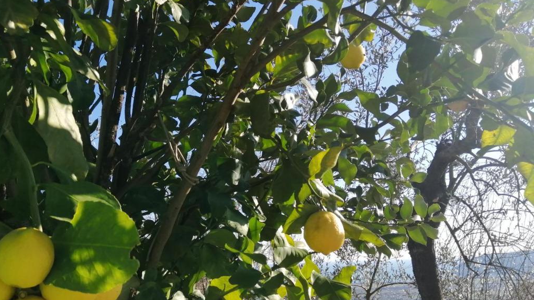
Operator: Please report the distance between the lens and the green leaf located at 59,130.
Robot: ~65.3 centimeters
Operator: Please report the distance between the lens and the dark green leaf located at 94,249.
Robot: ~52.2 centimeters
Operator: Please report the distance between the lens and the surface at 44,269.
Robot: ~53.5 centimeters
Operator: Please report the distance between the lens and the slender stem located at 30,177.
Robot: ~58.5 centimeters
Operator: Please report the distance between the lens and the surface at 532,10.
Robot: ~88.4 centimeters
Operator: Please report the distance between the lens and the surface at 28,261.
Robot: ~52.2 centimeters
